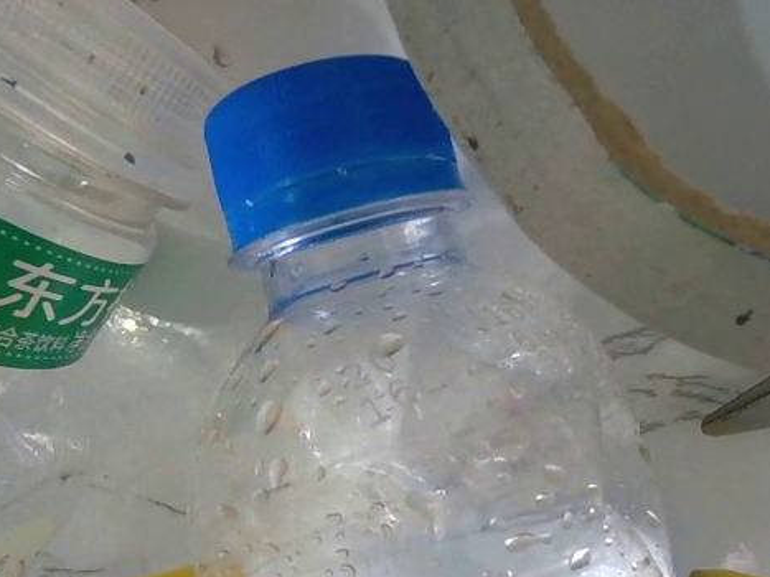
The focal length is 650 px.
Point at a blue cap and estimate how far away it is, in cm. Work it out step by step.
Position in the image: (330, 136)
Opposite edges: (306, 65), (346, 208)
Apparent size = sqrt((346 - 306)**2 + (208 - 65)**2) = 148 px
Actual size ~ 1.6 cm
Depth = focal length * actual size / apparent size = 650 * 1.6 / 148 = 7.0 cm
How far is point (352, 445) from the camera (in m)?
0.07
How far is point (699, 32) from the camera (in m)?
0.10
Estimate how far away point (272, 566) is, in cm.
6.8
